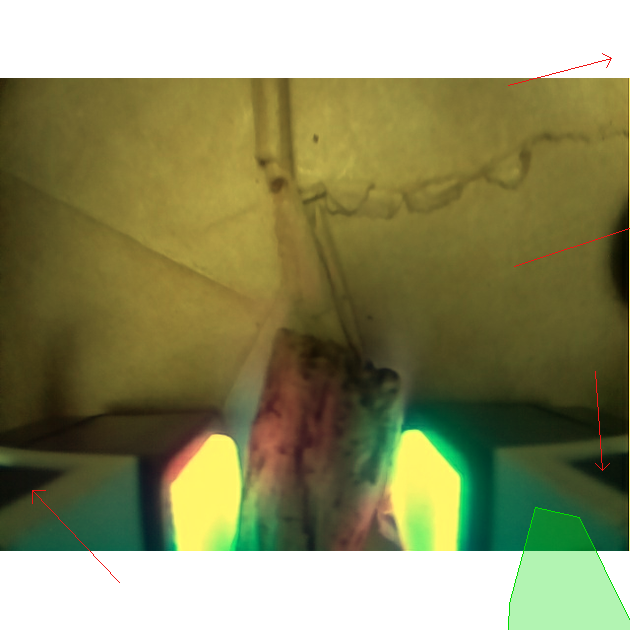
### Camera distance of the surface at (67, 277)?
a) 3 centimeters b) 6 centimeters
b

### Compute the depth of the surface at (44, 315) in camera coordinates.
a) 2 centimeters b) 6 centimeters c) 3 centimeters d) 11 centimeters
b

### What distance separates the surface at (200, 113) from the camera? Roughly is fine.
5 centimeters

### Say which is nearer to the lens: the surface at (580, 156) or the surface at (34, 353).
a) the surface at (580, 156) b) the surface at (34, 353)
a

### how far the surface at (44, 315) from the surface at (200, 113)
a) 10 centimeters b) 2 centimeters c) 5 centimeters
c

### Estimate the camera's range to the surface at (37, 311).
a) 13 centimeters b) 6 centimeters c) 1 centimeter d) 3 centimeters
b

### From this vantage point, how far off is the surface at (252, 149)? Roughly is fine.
5 centimeters

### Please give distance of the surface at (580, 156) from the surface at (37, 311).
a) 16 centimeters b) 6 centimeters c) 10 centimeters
c

